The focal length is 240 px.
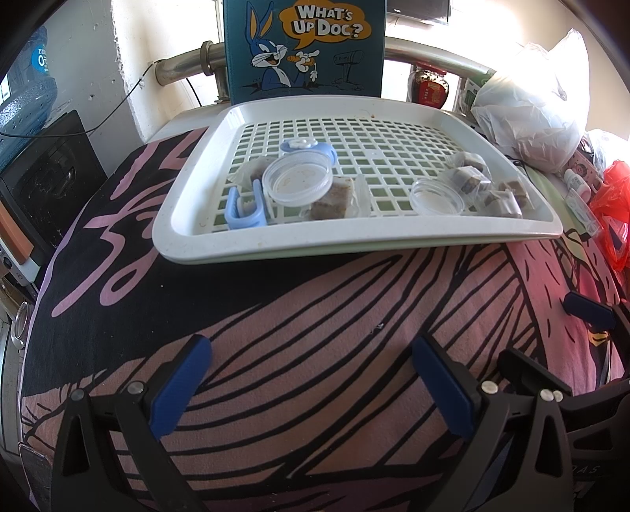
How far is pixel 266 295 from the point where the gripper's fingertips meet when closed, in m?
0.031

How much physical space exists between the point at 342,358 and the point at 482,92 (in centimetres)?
47.8

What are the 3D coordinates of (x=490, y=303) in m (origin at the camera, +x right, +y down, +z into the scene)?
(0.114, 0.024, 0.123)

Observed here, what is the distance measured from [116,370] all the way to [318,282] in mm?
135

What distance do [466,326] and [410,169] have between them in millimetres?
142

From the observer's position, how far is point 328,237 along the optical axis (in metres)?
0.105

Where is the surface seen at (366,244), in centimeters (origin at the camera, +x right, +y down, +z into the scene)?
(2.5, -1.0, 10.7)

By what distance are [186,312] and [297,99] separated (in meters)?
0.273

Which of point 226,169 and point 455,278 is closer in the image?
point 455,278

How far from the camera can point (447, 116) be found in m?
0.254

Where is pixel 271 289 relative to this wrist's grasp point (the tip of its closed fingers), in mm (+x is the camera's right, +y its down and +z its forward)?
(-22, -22, 2)

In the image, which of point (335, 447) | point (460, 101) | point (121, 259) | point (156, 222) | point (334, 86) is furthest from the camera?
point (460, 101)

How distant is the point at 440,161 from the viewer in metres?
0.205

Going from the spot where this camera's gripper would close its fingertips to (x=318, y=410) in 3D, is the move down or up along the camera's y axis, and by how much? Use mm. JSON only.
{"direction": "down", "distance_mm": 30}

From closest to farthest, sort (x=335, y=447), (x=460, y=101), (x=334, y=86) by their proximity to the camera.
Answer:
(x=335, y=447)
(x=334, y=86)
(x=460, y=101)

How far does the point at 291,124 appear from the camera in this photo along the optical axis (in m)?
0.251

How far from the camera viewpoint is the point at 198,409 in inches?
3.62

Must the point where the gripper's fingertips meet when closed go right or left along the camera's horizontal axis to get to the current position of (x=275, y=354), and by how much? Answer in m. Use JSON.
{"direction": "left", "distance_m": 0.018}

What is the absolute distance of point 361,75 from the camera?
0.993ft

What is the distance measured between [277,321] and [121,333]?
0.102 m

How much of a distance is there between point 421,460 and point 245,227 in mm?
145

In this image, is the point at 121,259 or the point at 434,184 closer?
the point at 121,259

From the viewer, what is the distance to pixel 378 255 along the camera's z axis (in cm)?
14.7

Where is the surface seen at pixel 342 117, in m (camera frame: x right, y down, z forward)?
(0.039, -0.189, 0.264)

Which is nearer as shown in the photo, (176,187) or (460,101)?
(176,187)

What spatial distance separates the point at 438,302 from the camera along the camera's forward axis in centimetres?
12.5

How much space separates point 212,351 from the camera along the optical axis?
11.1 cm
